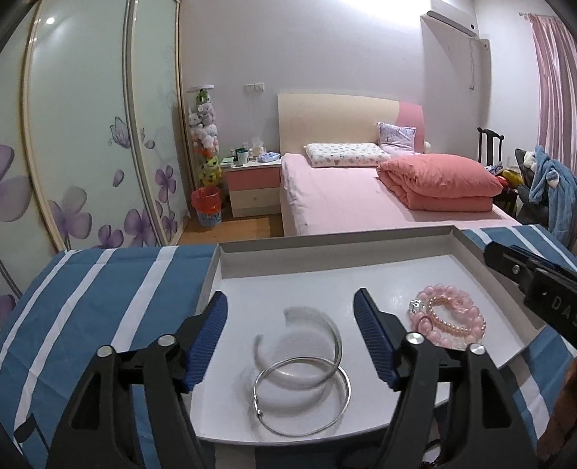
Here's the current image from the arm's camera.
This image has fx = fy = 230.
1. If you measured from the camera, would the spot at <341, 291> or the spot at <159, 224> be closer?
The spot at <341, 291>.
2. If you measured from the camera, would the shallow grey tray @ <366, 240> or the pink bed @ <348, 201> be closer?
The shallow grey tray.
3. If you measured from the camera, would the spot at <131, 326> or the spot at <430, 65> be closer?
The spot at <131, 326>.
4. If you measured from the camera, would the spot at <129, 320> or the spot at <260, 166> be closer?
The spot at <129, 320>.
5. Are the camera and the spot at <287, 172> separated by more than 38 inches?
Yes.
